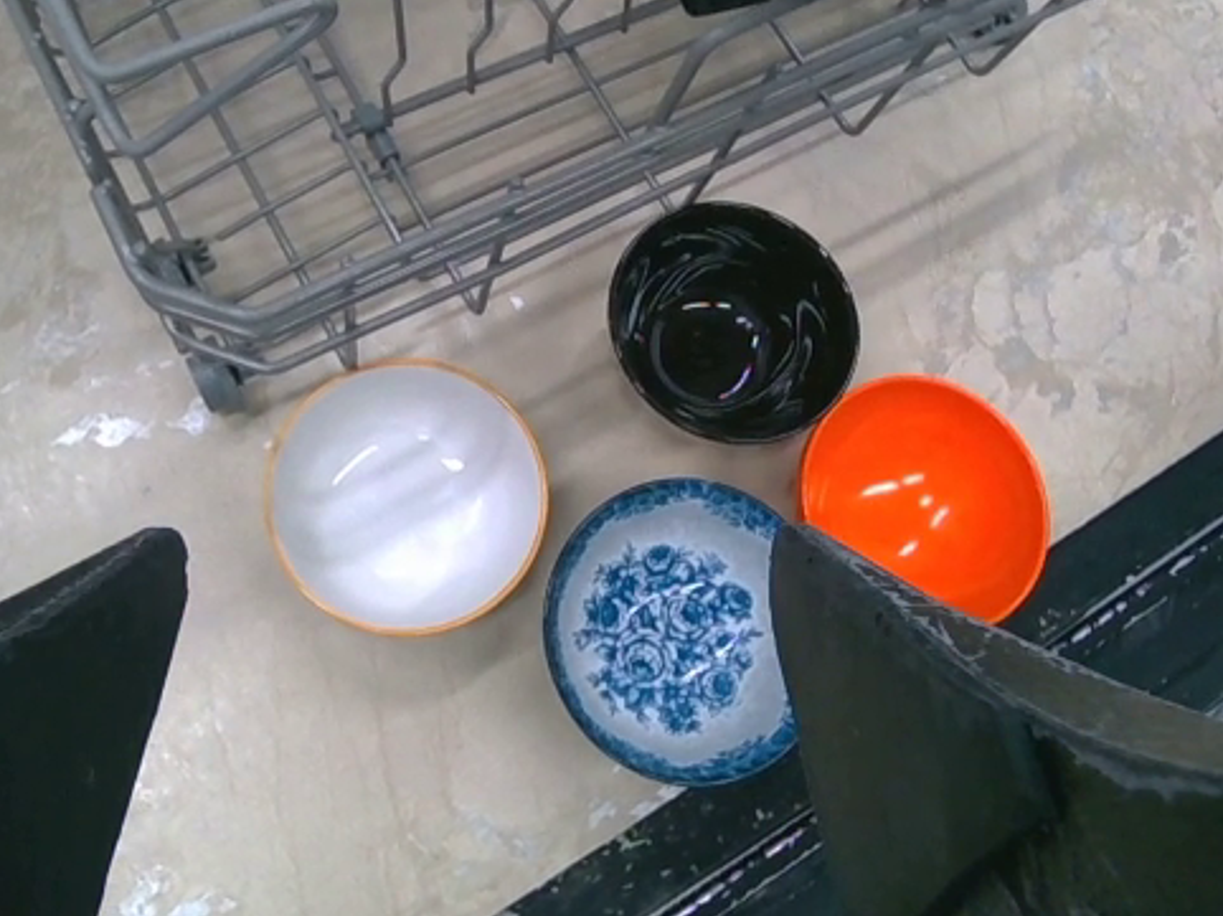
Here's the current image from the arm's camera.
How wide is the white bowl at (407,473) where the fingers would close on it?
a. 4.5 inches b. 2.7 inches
a. 4.5 inches
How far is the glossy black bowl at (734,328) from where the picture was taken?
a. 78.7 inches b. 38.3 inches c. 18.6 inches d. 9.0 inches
c. 18.6 inches
